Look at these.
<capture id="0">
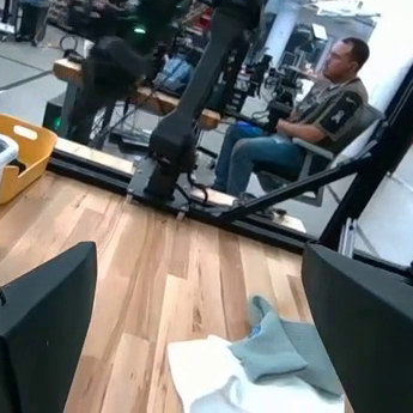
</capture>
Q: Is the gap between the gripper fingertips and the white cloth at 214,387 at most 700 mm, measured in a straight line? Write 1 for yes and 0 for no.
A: 1
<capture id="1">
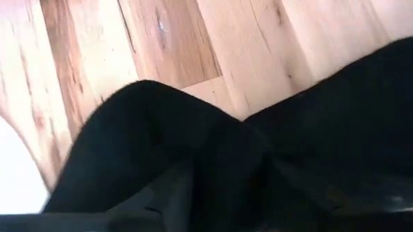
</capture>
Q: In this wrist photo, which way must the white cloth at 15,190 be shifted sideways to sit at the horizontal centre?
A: right
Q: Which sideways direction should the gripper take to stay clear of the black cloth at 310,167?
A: left
